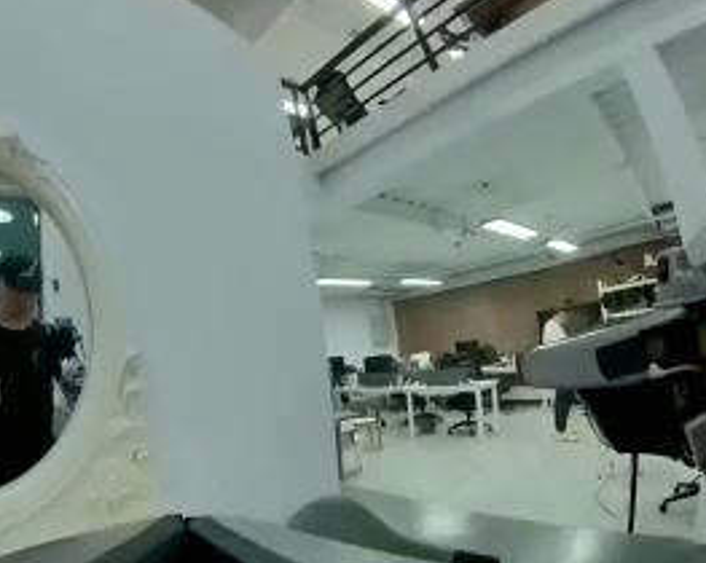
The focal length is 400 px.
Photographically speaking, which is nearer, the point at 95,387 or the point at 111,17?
the point at 95,387

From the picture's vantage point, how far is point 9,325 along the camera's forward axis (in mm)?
475

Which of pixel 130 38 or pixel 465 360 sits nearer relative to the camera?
pixel 130 38

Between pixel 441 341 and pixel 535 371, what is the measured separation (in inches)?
252.28

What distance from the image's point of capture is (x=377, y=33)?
3.202 metres

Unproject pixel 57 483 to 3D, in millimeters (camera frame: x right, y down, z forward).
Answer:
(-427, 319, 452)

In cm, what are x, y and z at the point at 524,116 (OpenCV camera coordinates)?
(111.3, -100.8, 261.3)

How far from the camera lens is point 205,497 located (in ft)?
2.228

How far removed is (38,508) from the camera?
420mm

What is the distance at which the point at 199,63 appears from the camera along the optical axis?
3.073ft

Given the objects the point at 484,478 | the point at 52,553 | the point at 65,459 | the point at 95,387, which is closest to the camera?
the point at 52,553

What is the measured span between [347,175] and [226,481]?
290.5cm

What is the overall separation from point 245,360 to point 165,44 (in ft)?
2.625

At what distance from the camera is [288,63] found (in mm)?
5160

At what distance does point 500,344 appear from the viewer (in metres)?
6.358

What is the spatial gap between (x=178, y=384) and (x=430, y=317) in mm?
6110

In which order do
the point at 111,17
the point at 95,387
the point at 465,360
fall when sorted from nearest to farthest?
the point at 95,387
the point at 111,17
the point at 465,360

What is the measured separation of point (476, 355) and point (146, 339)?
6.168 meters

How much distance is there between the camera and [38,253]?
53.3 cm

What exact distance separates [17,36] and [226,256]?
2.138 ft

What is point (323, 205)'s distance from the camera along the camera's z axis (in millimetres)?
3544

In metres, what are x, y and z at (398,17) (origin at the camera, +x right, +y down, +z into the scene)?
(0.499, -2.094, 3.168)

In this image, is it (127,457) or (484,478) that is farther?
(484,478)
